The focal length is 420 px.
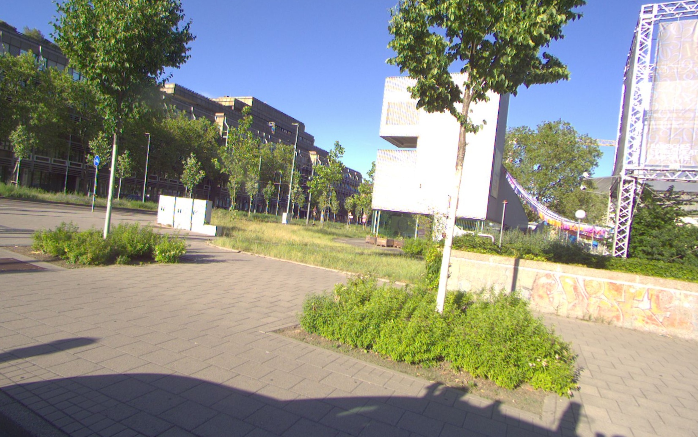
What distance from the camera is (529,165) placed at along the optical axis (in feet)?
228

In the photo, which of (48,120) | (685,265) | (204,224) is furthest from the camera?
(48,120)

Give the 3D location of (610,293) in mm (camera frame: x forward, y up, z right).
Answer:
(7683, -1308, 4685)

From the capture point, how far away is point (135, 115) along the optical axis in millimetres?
8682

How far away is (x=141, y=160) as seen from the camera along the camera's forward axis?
62133 millimetres

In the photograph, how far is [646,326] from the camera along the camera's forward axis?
24.4ft

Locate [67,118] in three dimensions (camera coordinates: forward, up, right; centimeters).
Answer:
(5335, 1261, -3681)

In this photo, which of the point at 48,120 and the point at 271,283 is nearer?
the point at 271,283

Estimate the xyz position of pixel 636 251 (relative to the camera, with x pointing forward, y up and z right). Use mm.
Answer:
(14191, -1058, 9509)

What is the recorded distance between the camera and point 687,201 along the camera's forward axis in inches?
650

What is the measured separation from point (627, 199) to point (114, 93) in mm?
15636

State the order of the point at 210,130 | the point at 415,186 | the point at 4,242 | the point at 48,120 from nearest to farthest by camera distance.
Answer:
the point at 4,242, the point at 415,186, the point at 48,120, the point at 210,130

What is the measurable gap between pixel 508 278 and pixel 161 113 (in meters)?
8.08

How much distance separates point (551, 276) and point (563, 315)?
73 centimetres

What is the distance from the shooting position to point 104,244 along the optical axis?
7.58m

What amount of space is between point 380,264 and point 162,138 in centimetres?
6946

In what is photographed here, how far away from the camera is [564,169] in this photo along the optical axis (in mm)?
66368

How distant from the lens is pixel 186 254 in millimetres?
8499

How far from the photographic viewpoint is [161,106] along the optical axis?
29.1 ft

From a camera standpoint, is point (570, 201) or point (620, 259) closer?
point (620, 259)

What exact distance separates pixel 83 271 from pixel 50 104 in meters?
57.2

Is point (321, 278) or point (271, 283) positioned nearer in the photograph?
point (271, 283)

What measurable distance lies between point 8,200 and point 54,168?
144 ft
